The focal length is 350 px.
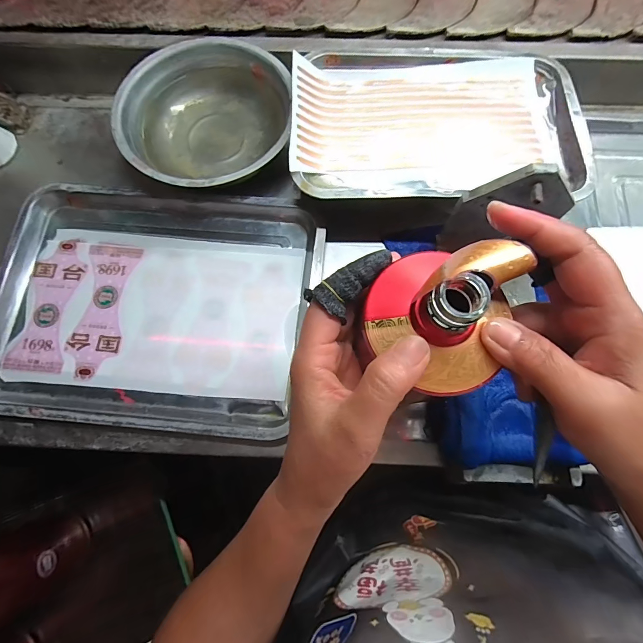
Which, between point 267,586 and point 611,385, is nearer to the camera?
point 611,385

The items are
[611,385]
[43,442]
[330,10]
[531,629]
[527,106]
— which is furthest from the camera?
[330,10]

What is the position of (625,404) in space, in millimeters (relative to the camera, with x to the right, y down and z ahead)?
(135, 37, 153)

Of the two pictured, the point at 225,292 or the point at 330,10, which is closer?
the point at 225,292

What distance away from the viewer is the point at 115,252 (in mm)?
397

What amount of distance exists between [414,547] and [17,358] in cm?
43.3

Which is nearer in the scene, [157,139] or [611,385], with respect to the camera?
[611,385]

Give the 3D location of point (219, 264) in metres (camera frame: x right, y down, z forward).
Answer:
(-0.115, -0.065, 0.391)

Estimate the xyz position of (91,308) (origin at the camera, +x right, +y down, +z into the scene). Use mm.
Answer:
(-251, -14, 379)

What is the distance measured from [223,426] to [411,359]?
226 millimetres

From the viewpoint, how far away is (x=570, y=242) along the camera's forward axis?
162 mm

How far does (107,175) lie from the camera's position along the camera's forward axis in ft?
1.393

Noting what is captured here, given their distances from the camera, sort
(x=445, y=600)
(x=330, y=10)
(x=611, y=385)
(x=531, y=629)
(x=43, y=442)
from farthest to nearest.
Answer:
(x=330, y=10)
(x=43, y=442)
(x=445, y=600)
(x=531, y=629)
(x=611, y=385)

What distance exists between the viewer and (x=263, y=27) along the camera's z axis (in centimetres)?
44.2

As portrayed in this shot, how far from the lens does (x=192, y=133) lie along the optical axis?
433 mm

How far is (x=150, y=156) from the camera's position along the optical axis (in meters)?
0.409

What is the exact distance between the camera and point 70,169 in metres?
0.435

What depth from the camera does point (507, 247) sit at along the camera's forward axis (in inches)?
6.64

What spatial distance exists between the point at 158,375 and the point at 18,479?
967 millimetres

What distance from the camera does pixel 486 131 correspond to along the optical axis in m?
0.384

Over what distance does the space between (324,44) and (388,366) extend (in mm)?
447

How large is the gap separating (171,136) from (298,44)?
0.634 feet

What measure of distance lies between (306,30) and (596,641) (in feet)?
2.008
